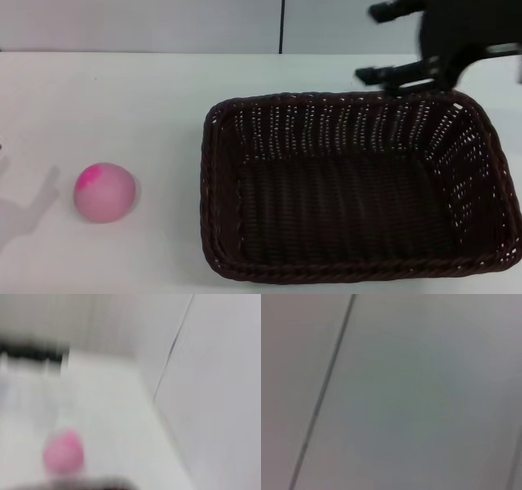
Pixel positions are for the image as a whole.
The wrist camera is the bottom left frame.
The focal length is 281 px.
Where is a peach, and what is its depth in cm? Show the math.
Location: (64, 452)
Edge pixels: (43, 454), (83, 450)
Span in pixels = sqrt((83 - 43)**2 + (454 - 450)**2) = 40 px
Physical span ~ 6.8 cm
Distance from the camera = focal length * physical span / span in pixels = 281 * 6.8 / 40 = 47.8 cm
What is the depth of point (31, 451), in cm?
49.3
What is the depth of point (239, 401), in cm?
44.6
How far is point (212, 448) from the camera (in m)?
0.507
